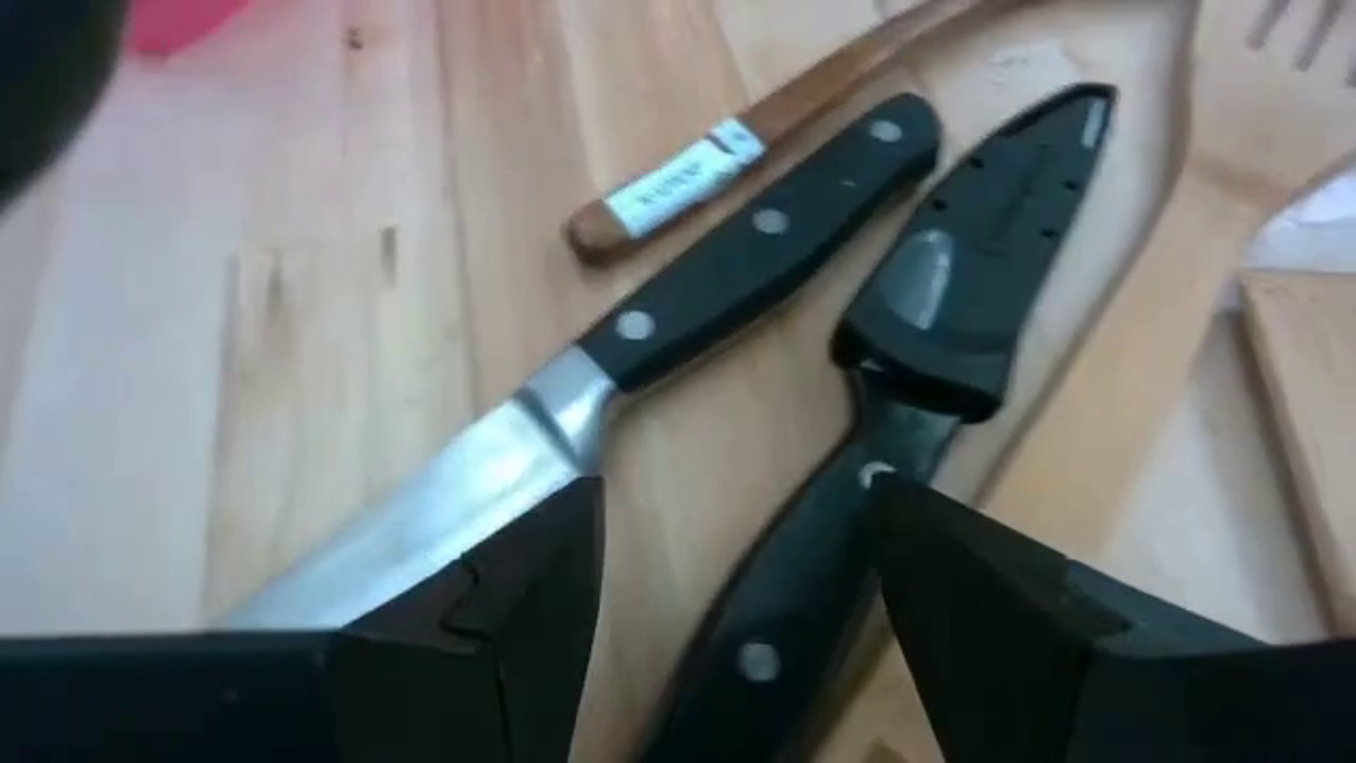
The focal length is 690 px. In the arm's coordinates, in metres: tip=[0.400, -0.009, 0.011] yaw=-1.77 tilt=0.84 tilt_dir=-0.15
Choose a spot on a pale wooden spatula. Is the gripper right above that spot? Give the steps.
Pale wooden spatula: at (1274, 45)
Where the gripper would land: (743, 538)
Gap right in the image ≈ 0.148 m
Gap up in the image ≈ 0.133 m
Image right, in the arm's axes = (cos(yaw), sin(yaw)) = (cos(-1.77), sin(-1.77)) = (-0.198, -0.980)
Image up, in the arm's axes = (-sin(yaw), cos(yaw)) = (0.980, -0.198)
Move = gap right · image right + gap up · image up = 0.148 · (-0.198, -0.980) + 0.133 · (0.980, -0.198) = (0.101, -0.171) m
Target = tip + move = (0.400, -0.009) + (0.101, -0.171) = (0.501, -0.180) m
Distance to move = √(0.101² + (-0.171)²) = 0.199 m
Lined up (within 0.02 m)? 0.199 ≥ 0.02, so no
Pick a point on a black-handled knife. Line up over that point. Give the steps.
Black-handled knife: at (924, 338)
Where the gripper would land: (743, 538)
Gap right in the image ≈ 0.037 m
Gap up in the image ≈ 0.036 m
Image right, in the arm's axes = (cos(yaw), sin(yaw)) = (cos(-1.77), sin(-1.77)) = (-0.198, -0.980)
Image up, in the arm's axes = (-sin(yaw), cos(yaw)) = (0.980, -0.198)
Move = gap right · image right + gap up · image up = 0.037 · (-0.198, -0.980) + 0.036 · (0.980, -0.198) = (0.028, -0.043) m
Target = tip + move = (0.400, -0.009) + (0.028, -0.043) = (0.428, -0.052) m
Distance to move = √(0.028² + (-0.043)²) = 0.051 m
Lined up to begin with (within 0.02 m)? 0.051 ≥ 0.02, so no
